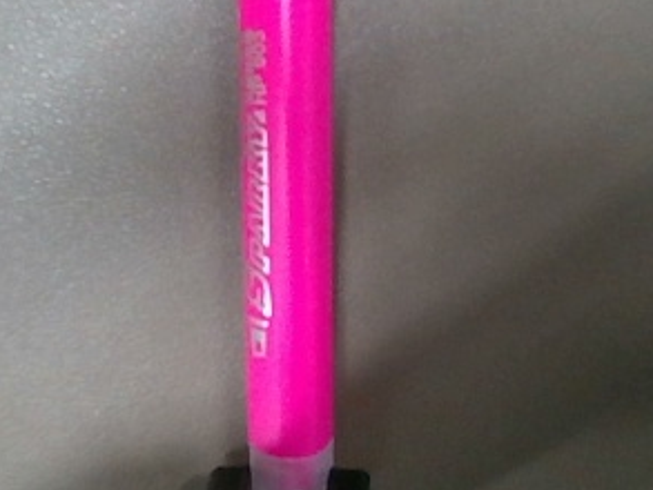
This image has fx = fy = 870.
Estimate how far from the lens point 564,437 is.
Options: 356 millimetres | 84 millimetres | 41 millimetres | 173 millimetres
173 millimetres
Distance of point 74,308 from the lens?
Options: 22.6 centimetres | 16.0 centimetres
16.0 centimetres
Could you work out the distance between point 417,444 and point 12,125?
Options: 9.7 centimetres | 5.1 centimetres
9.7 centimetres
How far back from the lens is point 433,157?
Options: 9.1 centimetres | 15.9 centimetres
15.9 centimetres
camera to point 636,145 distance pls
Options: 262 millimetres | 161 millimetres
161 millimetres
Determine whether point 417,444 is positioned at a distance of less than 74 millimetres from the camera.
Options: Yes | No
No
